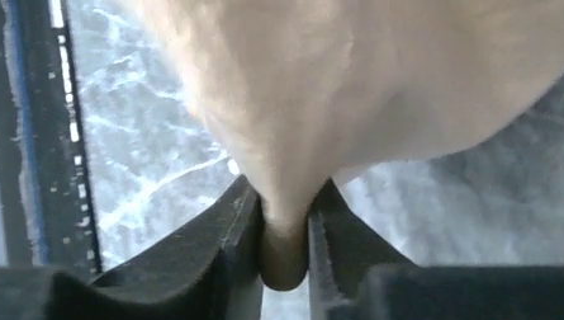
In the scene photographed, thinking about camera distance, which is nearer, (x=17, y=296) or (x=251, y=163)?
(x=17, y=296)

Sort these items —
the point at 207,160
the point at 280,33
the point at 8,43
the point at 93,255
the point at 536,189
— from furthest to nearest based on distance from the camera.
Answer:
the point at 8,43 > the point at 93,255 > the point at 207,160 > the point at 536,189 > the point at 280,33

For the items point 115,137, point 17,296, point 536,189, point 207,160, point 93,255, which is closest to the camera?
point 17,296

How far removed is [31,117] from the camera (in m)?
0.42

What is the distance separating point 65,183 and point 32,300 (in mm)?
390

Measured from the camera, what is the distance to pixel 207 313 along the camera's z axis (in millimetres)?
66

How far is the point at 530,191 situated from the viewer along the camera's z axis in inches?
7.85

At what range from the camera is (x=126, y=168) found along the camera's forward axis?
1.160 feet

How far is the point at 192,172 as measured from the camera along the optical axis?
314 millimetres

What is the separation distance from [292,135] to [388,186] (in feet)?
0.44

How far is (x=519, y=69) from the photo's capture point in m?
0.13

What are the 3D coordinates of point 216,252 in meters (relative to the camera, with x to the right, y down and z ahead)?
(-0.010, 0.014, 0.088)

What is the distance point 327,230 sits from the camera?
0.10 m

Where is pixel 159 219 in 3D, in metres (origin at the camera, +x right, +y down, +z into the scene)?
(-0.073, 0.034, 0.336)

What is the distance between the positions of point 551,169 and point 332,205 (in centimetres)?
11.9

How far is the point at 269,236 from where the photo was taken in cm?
12.3

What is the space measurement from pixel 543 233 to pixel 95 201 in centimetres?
28.3

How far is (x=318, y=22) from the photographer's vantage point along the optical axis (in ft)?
0.34

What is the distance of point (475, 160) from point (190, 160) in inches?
6.44

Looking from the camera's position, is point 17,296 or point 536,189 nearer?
point 17,296

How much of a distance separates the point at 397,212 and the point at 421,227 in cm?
1.2

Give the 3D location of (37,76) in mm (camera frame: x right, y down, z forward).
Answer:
(-182, -62, 413)
